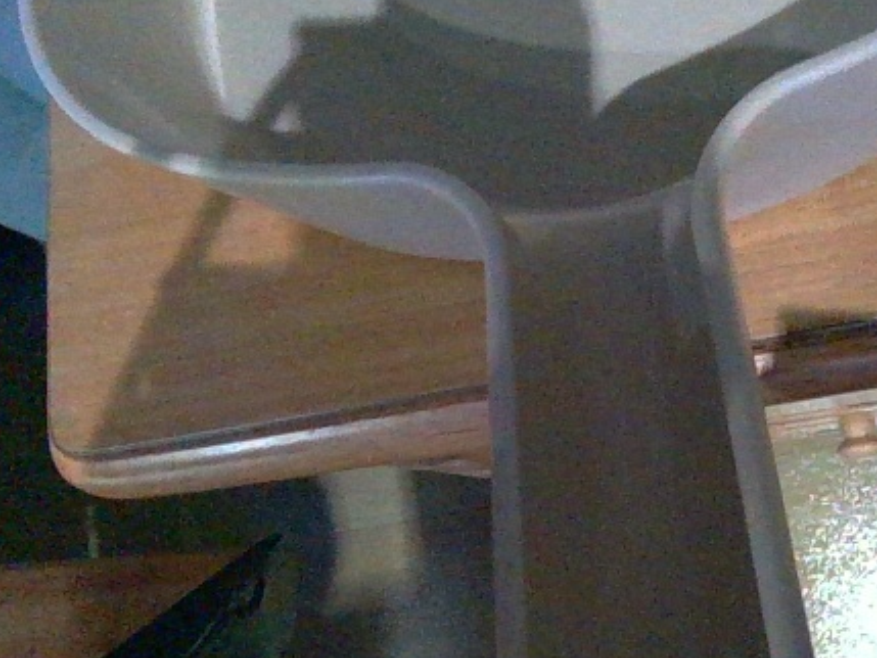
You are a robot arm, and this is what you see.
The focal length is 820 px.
From the wrist cam's point of view, where is the dustpan seen at (671,21) relative to the gripper's aim, horizontally and vertically? Measure in inches. Format: JSON Positive means right and up. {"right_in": 0.7, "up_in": 2.1}
Determine if the end effector, advanced 10 inches along its pointing direction, would still be short of the dustpan seen at (671,21). Format: JSON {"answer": false}
